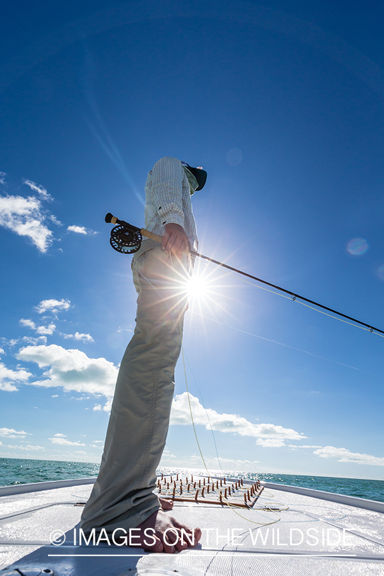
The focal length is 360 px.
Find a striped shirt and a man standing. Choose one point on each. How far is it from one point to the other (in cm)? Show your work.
Striped shirt: pixel (170, 198), depth: about 198.2 cm
Man standing: pixel (148, 368), depth: about 164.7 cm
Offset across the image: about 85.8 cm
Depth offset = 198.2 - 164.7 = 33.5 cm
Total distance = sqrt(offset across the image^2 + depth offset^2) = sqrt(85.8^2 + 33.5^2) = 92.1 cm
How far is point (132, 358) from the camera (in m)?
1.662
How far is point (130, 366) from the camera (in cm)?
164.4
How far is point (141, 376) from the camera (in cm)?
162.5
